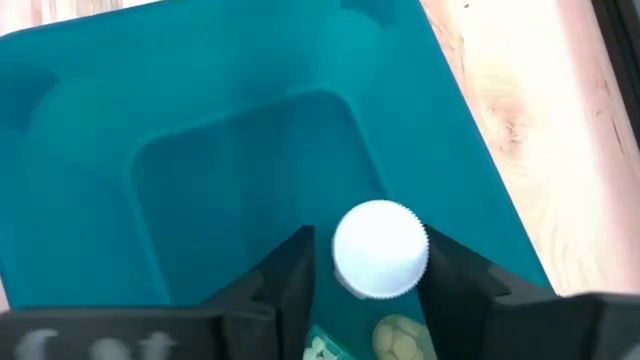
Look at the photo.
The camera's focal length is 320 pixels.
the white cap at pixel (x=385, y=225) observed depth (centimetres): 9.1
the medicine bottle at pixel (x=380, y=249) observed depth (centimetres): 8.9
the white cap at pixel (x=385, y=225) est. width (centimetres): 2.6
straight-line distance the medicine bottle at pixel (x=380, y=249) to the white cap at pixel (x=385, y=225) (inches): 0.3
